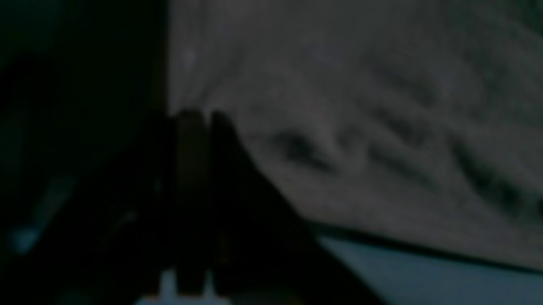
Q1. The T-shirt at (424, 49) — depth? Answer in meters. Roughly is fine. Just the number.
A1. 0.18

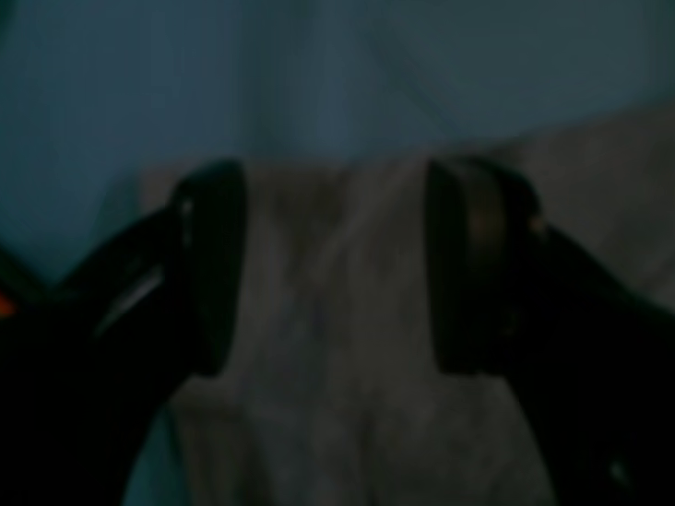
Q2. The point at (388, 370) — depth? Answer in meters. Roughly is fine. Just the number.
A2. 0.19

